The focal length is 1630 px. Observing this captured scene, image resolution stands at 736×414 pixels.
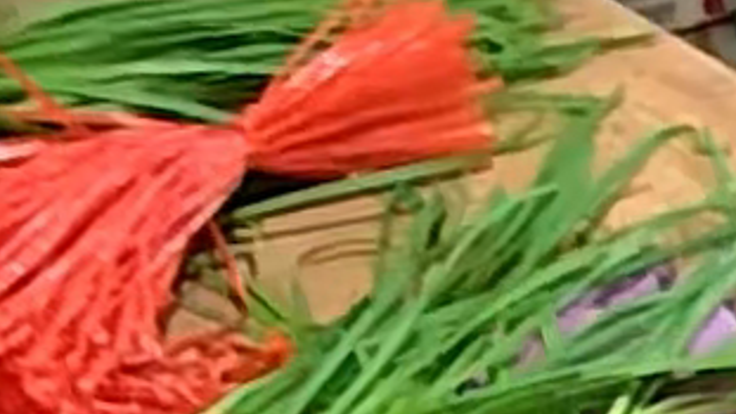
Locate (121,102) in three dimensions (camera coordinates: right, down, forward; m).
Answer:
(-0.118, -0.050, 0.795)

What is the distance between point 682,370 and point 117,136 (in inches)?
11.38

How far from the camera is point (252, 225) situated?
77.6cm

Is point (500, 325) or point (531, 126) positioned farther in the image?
point (531, 126)

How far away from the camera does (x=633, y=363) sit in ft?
1.96

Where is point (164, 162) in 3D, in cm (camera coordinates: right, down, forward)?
(-9.1, -2.0, 73.9)

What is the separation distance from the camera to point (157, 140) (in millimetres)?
753

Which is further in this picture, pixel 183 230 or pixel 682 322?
pixel 183 230

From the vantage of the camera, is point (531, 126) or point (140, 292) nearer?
point (140, 292)

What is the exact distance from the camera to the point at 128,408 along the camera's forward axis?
0.62 meters

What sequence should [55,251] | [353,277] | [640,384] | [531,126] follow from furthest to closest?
[531,126], [353,277], [55,251], [640,384]

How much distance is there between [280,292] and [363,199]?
0.07 meters

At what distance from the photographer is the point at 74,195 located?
0.71 metres

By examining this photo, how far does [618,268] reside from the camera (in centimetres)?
68.7

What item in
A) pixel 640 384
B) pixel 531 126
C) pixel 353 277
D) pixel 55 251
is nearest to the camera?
pixel 640 384

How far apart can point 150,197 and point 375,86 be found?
137mm

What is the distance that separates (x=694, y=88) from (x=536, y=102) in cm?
9.1

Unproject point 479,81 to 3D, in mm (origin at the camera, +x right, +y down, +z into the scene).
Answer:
(56, -64, 826)

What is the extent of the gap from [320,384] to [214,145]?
17.5 cm

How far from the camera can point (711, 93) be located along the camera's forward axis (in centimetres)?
87.7

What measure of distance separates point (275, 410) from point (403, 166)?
0.21 metres

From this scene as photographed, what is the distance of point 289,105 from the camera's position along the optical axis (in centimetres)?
78.9

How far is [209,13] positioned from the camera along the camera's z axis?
89.6 cm
